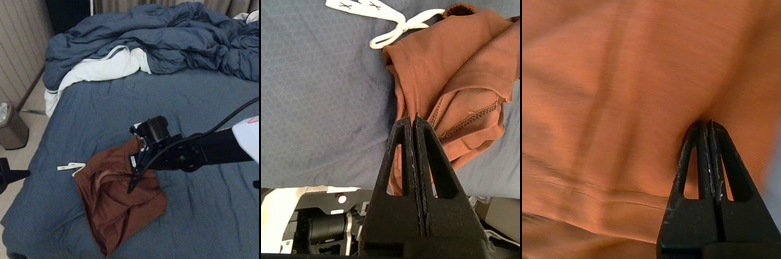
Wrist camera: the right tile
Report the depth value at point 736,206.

Depth: 7.5 cm.

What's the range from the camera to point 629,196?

About 15.5 cm.

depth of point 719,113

14.5 cm or so.

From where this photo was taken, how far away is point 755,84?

The depth is 14.3 cm.

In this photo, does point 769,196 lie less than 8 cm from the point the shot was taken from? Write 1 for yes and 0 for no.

0

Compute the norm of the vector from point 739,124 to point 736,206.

Looks like 8.3 cm.

